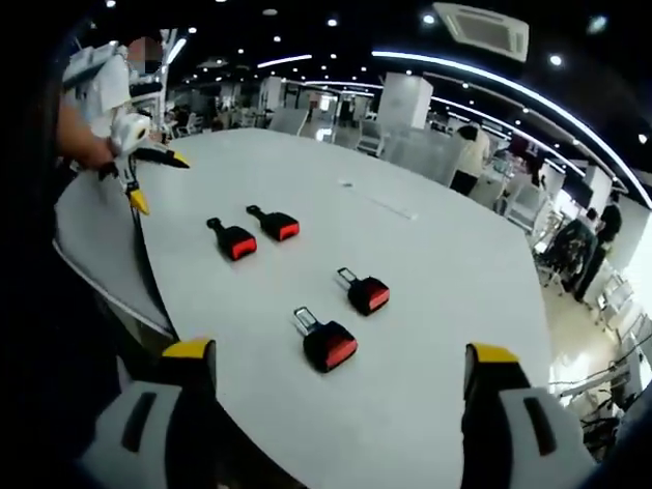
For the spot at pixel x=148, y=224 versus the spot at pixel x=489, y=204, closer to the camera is the spot at pixel x=148, y=224.
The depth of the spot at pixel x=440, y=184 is 1001 mm.
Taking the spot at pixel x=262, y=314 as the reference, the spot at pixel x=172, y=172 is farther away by 392 mm.
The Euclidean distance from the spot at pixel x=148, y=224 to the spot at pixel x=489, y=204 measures 3200 mm.
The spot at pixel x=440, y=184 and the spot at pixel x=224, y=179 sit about 996 mm from each other.
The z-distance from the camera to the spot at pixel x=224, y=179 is 621 mm.
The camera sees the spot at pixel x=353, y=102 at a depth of 5282 mm.
